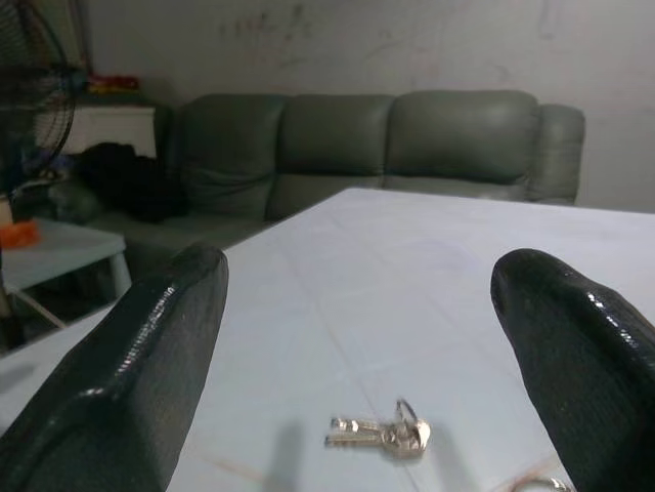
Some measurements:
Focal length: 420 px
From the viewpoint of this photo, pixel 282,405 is 0.252 metres away.
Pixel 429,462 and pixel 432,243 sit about 0.383 metres from each other.
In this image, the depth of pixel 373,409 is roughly 0.248 metres.
